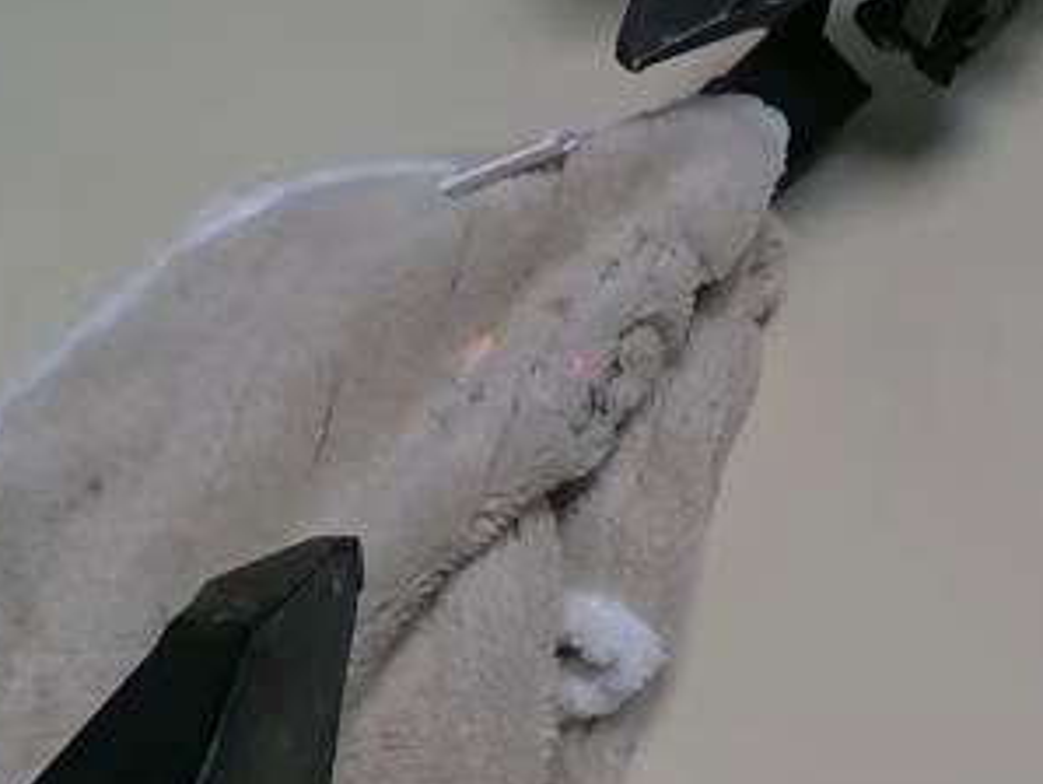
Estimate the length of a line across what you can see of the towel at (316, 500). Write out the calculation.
Physical span ≈ 13.0 cm
Edge pixels: (2, 401), (680, 615)
Span in pixels = sqrt((680 - 2)^2 + (615 - 401)^2) = 711 px
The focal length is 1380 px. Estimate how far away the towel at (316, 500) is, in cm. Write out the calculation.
Depth = focal length * physical span / span in pixels = 1380 * 13.0 / 711 = 25.2 cm
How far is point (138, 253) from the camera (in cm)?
34.0
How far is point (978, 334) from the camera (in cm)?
28.8
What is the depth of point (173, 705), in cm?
9.0
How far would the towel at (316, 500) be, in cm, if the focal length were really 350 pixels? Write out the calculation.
Depth = focal length * physical span / span in pixels = 350 * 13.0 / 711 = 6.4 cm
